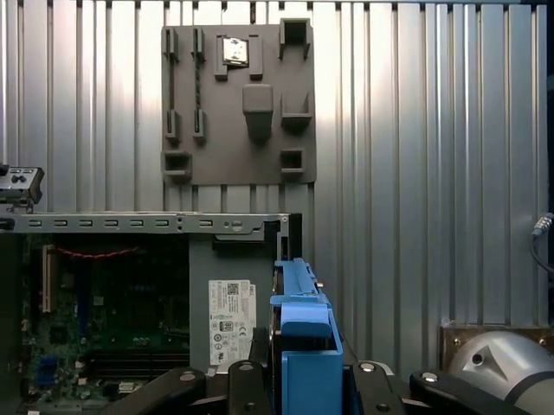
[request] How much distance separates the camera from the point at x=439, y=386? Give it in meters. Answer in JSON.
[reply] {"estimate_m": 0.10}
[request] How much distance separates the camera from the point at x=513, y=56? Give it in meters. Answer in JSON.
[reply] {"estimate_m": 0.48}
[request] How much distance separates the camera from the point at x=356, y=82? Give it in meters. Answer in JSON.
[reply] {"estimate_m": 0.48}
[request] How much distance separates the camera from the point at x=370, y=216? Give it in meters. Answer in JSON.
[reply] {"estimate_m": 0.47}
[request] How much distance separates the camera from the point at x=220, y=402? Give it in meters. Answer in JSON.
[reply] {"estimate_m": 0.10}
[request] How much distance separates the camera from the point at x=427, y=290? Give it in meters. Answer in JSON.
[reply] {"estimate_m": 0.47}
